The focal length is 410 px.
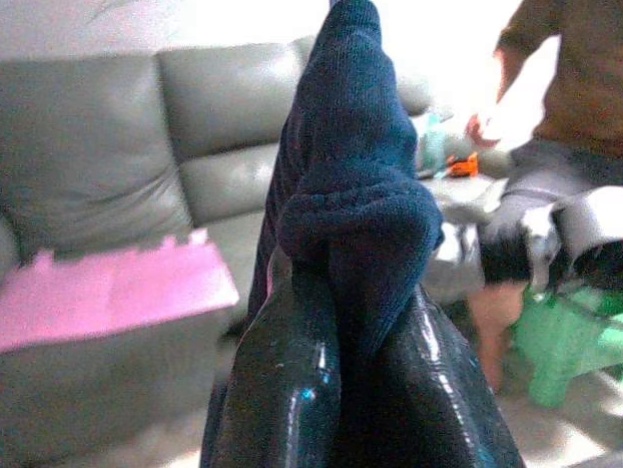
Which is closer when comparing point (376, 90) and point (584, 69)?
point (376, 90)

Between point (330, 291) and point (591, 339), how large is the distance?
4.226ft

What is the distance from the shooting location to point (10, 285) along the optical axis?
96.9 centimetres

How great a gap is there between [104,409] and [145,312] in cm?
22.3

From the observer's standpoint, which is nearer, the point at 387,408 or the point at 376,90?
the point at 387,408

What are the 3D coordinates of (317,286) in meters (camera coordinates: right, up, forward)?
(0.001, -0.009, 0.069)

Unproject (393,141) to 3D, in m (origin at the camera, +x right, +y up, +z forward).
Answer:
(0.016, 0.018, 0.078)

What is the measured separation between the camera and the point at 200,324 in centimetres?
91.3

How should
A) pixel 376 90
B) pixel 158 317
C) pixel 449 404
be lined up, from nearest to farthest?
1. pixel 449 404
2. pixel 376 90
3. pixel 158 317

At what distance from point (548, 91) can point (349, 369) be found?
1.110m

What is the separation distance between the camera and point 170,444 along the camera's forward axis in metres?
1.019

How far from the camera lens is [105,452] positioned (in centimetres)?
98.4

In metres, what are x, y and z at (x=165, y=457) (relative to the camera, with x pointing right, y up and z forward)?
(-0.359, -0.550, 0.991)

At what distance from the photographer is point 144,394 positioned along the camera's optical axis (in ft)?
2.959

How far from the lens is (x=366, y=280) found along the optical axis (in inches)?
2.53

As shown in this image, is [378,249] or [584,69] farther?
[584,69]

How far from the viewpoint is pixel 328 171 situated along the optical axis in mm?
75

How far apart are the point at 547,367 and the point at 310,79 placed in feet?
4.454

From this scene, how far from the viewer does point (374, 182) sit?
70 mm

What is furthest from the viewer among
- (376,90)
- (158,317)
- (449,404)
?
(158,317)

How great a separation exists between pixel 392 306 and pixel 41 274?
46.97 inches

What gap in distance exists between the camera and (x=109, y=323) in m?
0.876
